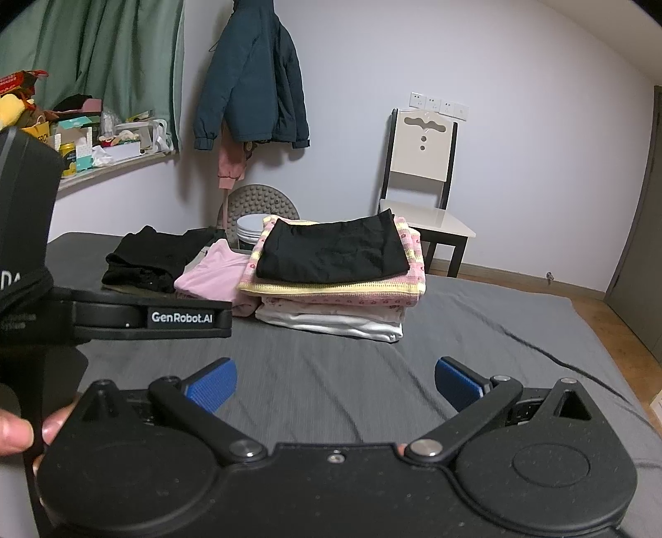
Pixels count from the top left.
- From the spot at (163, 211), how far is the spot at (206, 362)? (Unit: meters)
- About 1.152 m.
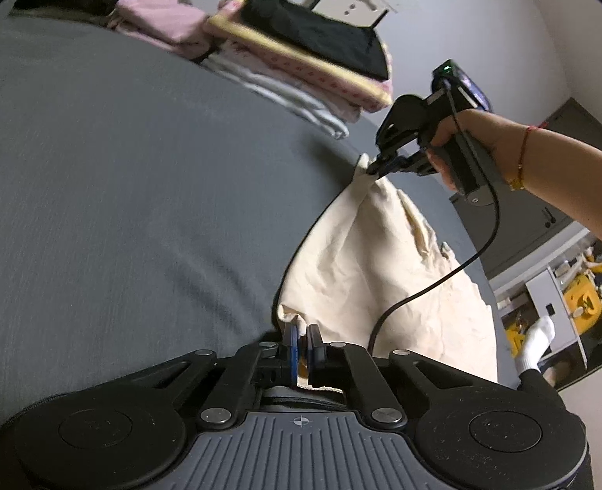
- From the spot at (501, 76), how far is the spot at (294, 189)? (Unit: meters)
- About 2.272 m.
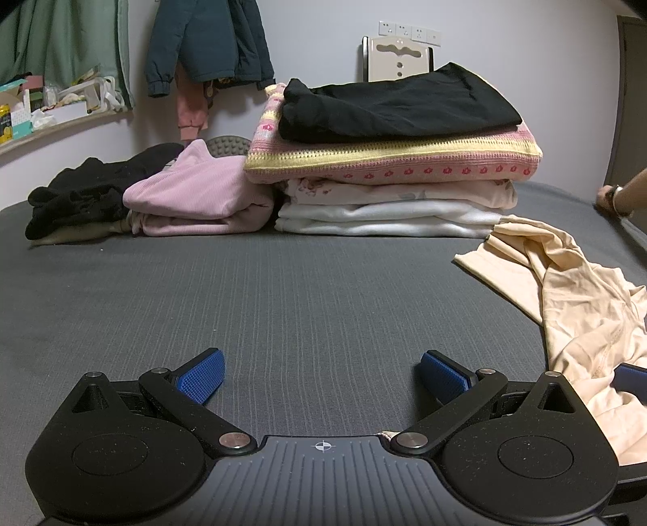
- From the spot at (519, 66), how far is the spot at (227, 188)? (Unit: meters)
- About 1.878 m.
